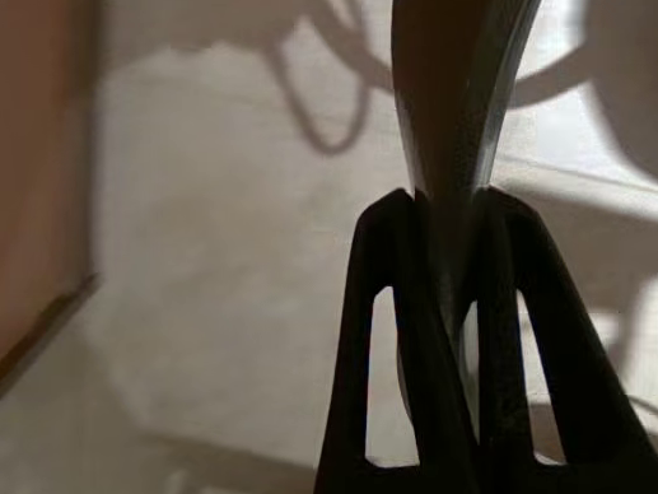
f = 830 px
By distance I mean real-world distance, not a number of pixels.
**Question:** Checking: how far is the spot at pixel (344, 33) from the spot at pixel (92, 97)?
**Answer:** 0.195 meters

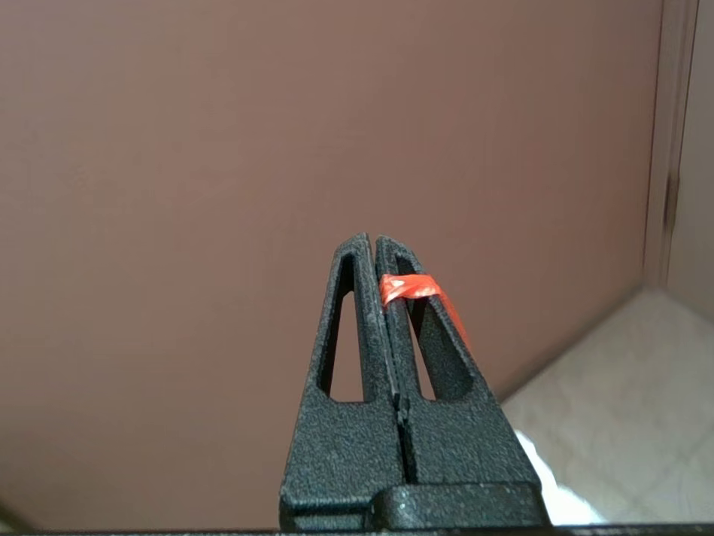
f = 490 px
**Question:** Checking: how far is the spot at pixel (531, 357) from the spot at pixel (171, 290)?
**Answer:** 0.781 meters

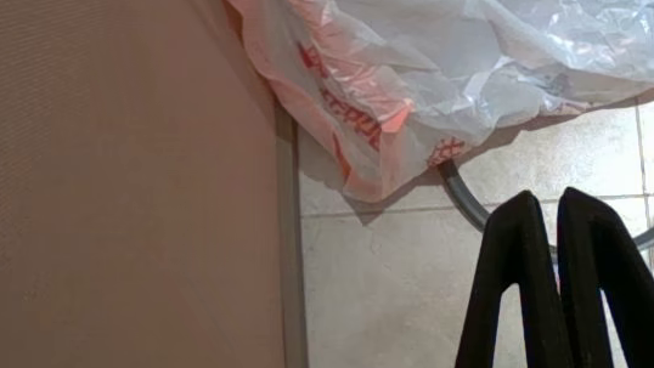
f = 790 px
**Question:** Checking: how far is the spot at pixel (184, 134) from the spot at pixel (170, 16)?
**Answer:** 0.064 meters

